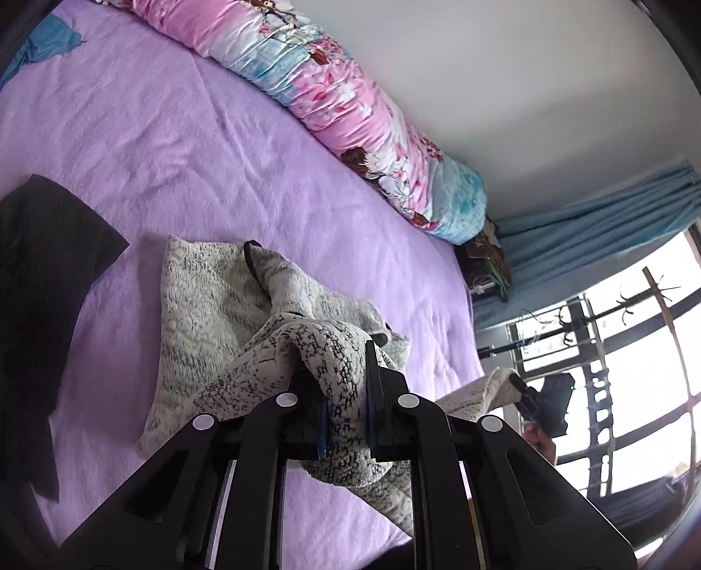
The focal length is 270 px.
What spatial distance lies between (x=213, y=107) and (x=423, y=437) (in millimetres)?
677

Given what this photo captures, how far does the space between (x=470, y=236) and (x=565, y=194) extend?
0.875 m

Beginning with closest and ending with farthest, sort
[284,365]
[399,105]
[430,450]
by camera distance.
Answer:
[430,450] < [284,365] < [399,105]

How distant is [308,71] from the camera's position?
0.528 meters

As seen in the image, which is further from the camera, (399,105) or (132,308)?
(399,105)

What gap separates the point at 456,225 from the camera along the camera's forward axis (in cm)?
105.5

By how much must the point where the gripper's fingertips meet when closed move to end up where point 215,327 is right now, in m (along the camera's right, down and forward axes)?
(-0.173, 0.021, 0.195)

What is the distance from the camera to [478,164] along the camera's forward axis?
1169 mm

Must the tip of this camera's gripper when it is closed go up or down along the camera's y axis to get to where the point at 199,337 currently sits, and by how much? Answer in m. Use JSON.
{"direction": "down", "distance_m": 0.030}

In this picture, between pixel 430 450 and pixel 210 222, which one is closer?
pixel 430 450

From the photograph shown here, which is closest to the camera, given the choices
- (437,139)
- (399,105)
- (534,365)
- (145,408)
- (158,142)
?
(145,408)

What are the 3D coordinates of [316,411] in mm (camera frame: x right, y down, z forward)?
(-9, 39, 76)

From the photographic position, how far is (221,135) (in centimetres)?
46.9

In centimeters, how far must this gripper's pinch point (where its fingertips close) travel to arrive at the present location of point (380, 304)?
59.1

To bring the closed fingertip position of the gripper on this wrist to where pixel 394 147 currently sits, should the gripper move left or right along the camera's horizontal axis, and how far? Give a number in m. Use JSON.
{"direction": "right", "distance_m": 0.153}

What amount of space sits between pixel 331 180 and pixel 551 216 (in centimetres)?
146.3

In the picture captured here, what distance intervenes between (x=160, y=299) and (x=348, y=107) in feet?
2.186

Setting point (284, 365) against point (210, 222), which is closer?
point (284, 365)

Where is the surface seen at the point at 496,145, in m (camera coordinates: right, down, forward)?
(0.732, -0.685, 1.043)

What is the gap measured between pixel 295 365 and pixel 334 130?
0.752 meters

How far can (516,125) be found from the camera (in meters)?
0.913

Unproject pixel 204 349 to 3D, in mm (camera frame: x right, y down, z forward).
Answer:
(-175, 79, 294)

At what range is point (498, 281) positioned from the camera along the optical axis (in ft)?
4.035

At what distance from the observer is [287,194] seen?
57.5cm

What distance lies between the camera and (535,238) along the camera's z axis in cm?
136.2

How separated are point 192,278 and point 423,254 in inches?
34.03

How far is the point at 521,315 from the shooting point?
1.265 meters
